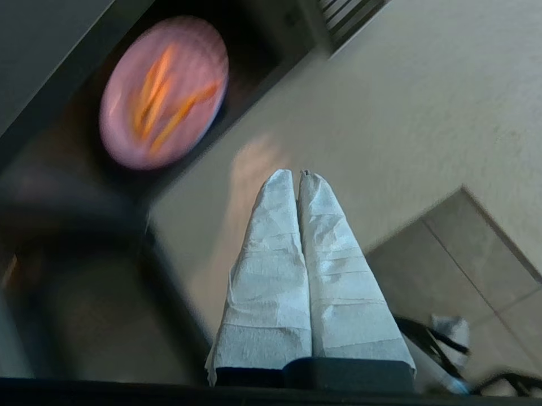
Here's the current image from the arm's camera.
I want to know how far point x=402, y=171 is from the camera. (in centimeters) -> 43.9
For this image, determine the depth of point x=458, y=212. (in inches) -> 16.9
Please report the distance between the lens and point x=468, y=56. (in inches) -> 17.0
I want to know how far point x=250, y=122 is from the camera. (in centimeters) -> 49.6
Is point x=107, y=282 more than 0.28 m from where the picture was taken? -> Yep
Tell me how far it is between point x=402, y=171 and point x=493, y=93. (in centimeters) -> 13.4
